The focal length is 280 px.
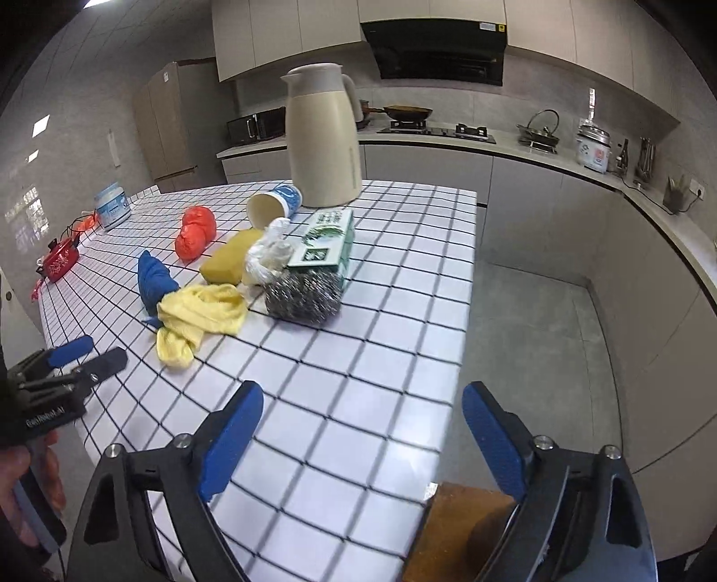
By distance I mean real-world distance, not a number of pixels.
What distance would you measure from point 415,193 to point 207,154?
2.23 meters

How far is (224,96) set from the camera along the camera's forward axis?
5.600ft

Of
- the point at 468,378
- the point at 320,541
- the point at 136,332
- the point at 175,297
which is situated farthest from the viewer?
the point at 468,378

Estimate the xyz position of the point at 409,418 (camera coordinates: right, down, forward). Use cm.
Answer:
(3.6, 7.9, 18.4)

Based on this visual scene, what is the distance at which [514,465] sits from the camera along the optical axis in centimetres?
6.2

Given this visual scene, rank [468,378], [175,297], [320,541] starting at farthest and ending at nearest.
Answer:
[468,378] → [175,297] → [320,541]

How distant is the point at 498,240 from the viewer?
5.189ft

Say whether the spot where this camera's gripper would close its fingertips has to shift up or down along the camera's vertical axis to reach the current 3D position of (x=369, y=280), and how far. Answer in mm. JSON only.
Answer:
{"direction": "up", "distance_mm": 68}

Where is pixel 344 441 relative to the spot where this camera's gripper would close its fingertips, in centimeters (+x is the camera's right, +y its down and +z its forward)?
(-1.2, 5.6, 4.6)

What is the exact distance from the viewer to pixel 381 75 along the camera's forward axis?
1448mm

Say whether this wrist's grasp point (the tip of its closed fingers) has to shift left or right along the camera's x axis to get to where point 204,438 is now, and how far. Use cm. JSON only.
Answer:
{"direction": "left", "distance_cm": 4.9}

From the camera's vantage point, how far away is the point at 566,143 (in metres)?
1.29

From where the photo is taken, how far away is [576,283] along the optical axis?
149.0 cm

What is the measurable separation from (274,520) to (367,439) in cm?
8.8

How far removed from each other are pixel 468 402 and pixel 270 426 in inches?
5.77

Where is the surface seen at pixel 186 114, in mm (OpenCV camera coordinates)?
(-1384, -1554, 1444)

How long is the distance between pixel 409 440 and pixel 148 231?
29.40 inches

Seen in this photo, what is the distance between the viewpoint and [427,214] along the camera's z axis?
412mm

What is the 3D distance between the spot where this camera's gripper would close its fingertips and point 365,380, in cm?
8.4

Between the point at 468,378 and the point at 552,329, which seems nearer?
the point at 468,378

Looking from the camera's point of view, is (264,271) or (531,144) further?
(531,144)

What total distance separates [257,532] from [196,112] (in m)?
2.59

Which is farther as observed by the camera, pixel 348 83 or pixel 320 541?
pixel 348 83

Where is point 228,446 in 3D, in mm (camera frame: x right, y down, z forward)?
(-43, 44, 73)

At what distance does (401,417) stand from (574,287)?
1.99 m

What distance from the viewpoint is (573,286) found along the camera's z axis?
4.929 ft

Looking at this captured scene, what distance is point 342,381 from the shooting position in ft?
0.69
